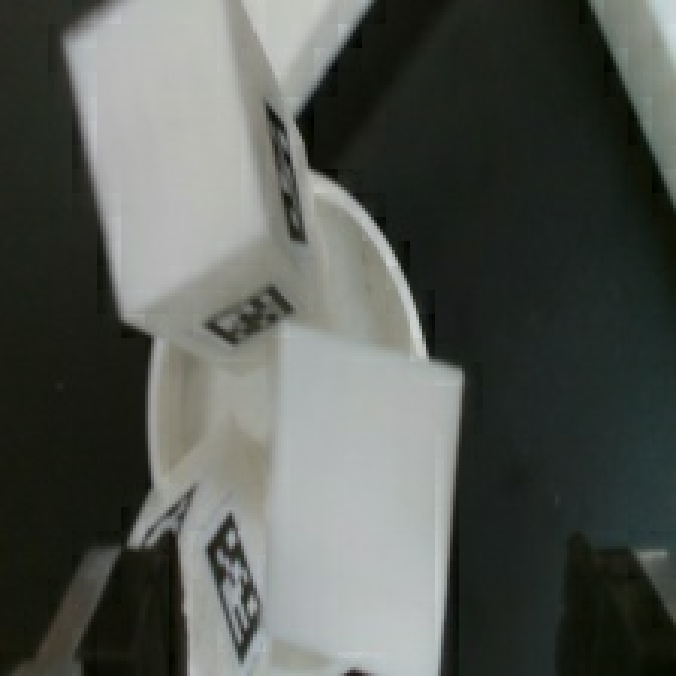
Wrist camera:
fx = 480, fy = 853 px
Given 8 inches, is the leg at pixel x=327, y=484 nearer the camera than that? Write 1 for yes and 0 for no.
1
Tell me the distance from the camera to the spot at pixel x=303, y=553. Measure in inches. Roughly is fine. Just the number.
4
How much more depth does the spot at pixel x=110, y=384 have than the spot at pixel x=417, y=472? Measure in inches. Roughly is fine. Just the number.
4
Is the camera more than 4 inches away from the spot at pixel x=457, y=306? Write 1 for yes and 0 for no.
1
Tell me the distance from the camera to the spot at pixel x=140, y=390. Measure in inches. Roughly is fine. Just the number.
8
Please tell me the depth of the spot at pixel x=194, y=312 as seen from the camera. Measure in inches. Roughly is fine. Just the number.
4
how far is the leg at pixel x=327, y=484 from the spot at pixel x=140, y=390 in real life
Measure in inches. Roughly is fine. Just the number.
5
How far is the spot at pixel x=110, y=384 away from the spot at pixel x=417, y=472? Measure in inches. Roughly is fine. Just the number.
6
